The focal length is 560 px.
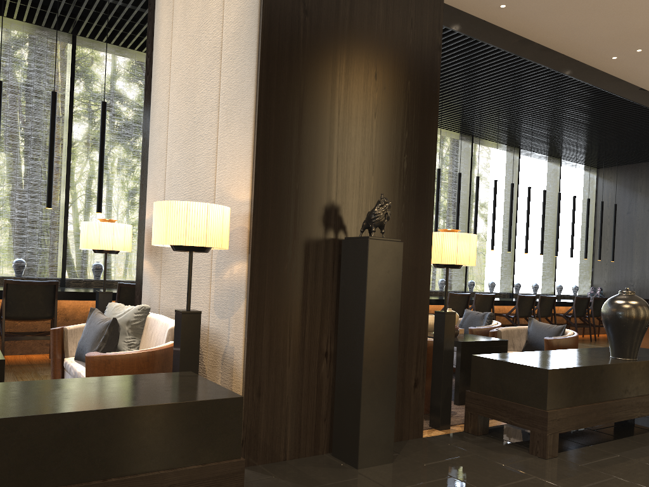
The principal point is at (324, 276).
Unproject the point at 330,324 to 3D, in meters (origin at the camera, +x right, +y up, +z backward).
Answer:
(0.03, -0.27, -3.13)

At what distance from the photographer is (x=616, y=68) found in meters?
8.14

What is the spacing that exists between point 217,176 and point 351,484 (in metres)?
1.88

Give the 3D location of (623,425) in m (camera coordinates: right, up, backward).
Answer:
(2.20, -1.09, -4.12)

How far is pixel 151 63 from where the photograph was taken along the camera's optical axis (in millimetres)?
4560

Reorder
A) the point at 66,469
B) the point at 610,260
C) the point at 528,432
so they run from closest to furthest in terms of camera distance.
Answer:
the point at 66,469 → the point at 528,432 → the point at 610,260

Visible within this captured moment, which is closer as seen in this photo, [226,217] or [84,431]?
[84,431]

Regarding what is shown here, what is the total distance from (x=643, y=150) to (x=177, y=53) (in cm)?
1109

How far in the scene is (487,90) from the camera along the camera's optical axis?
857cm

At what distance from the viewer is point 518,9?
652 centimetres

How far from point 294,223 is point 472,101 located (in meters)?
7.22

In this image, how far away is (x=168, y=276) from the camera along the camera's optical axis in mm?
4000

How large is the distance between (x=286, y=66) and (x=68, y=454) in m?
2.11

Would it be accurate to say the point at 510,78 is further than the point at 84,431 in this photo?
Yes

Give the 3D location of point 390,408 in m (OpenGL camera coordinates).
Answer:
(0.36, -0.71, -3.02)

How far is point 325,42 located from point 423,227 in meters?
1.23

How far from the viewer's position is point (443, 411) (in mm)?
3761

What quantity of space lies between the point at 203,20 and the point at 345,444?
2762 mm

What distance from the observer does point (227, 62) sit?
128 inches

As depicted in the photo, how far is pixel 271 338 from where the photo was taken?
2932 mm

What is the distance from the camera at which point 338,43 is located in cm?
311

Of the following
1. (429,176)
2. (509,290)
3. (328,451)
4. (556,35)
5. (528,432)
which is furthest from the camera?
(509,290)
